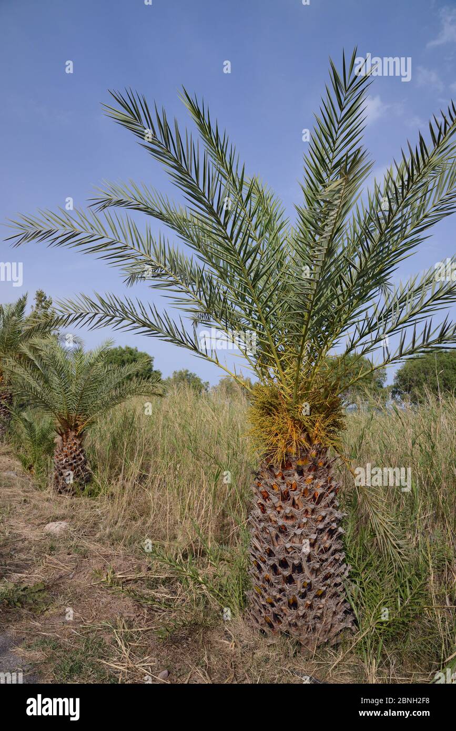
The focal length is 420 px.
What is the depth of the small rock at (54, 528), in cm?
469.1
